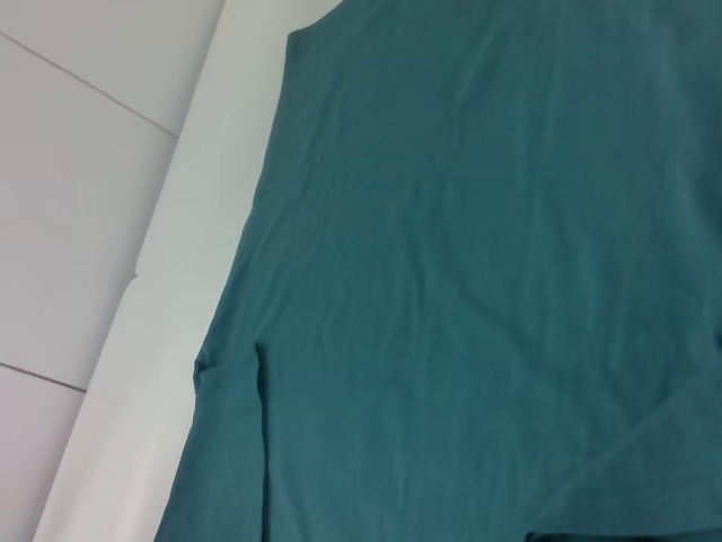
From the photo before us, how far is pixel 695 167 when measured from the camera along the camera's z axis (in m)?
0.33

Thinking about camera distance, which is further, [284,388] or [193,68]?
[193,68]

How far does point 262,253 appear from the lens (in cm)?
65.3

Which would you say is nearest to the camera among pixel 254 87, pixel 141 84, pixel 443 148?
pixel 443 148

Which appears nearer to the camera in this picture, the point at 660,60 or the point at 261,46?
the point at 660,60

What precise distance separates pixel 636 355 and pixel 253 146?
1.814 feet

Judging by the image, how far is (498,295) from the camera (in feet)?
1.33

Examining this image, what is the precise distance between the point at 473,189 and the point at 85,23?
0.71 m

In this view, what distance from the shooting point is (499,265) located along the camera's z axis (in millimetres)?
414

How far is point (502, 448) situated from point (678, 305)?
0.375 feet

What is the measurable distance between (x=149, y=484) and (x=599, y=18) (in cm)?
54.4

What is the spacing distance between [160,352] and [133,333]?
10.2 cm

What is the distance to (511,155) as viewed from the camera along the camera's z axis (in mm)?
444

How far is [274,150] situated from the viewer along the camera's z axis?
727 millimetres

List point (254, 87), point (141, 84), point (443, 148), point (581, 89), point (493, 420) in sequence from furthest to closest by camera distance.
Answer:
1. point (141, 84)
2. point (254, 87)
3. point (443, 148)
4. point (581, 89)
5. point (493, 420)

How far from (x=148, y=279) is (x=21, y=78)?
0.991 ft

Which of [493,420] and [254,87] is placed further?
[254,87]

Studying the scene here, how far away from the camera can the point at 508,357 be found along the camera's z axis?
38.0cm

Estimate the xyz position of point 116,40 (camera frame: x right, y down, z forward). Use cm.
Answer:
(-35.0, -32.6, 96.3)

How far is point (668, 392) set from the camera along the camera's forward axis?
0.30m

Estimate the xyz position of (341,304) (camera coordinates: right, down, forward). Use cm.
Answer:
(-2.0, 2.3, 52.2)

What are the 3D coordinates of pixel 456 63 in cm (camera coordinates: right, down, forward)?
(6.9, -16.4, 53.6)

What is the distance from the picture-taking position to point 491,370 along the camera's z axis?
386 mm
